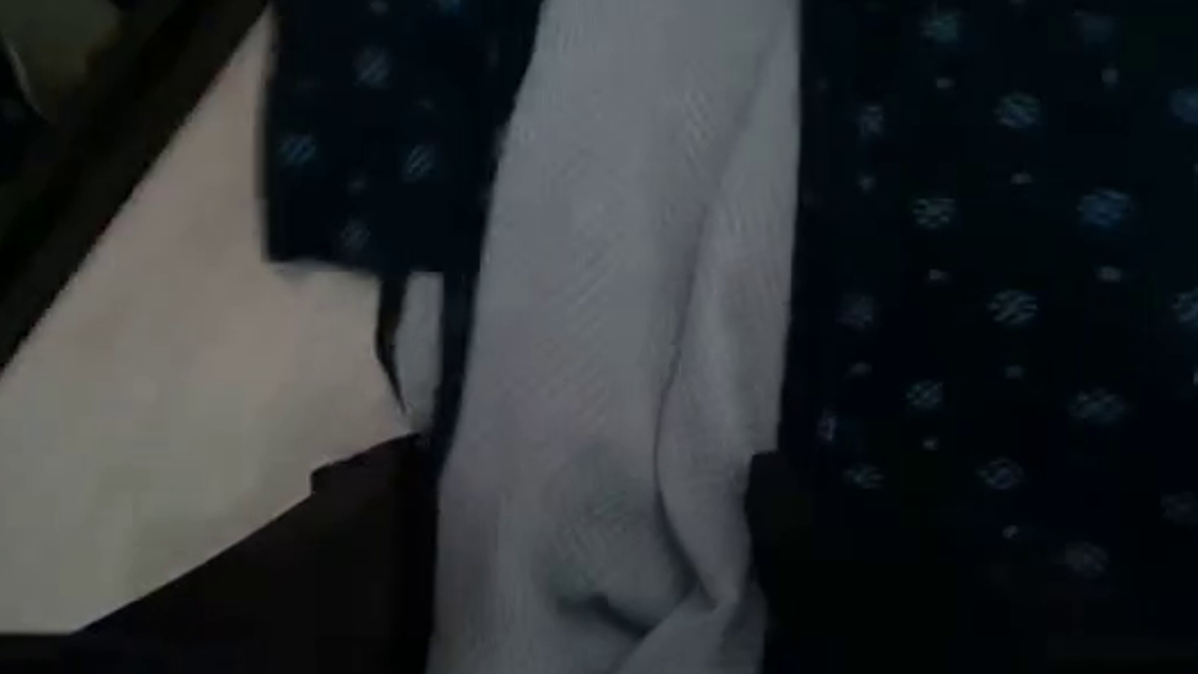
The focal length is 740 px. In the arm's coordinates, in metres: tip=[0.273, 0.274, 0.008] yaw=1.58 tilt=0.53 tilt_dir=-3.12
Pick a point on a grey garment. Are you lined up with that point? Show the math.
Grey garment: at (597, 638)
Going straight down, the gripper lands at: (571, 482)
Gap right in the image ≈ 0.004 m
Gap up in the image ≈ -0.022 m
Image right, in the arm's axes = (cos(yaw), sin(yaw)) = (cos(1.58), sin(1.58)) = (-0.009, 1.000)
Image up, in the arm's axes = (-sin(yaw), cos(yaw)) = (-1.000, -0.009)
Move = gap right * image right + gap up * image up = 0.004 * (-0.009, 1.000) + (-0.022) * (-1.000, -0.009) = (0.022, 0.004) m
New position = tip + move = (0.273, 0.274) + (0.022, 0.004) = (0.295, 0.278) m
Length of the move = sqrt(0.022^2 + 0.004^2) = 0.022 m
Lined up (within 0.02 m)? 0.022 >= 0.02, so no
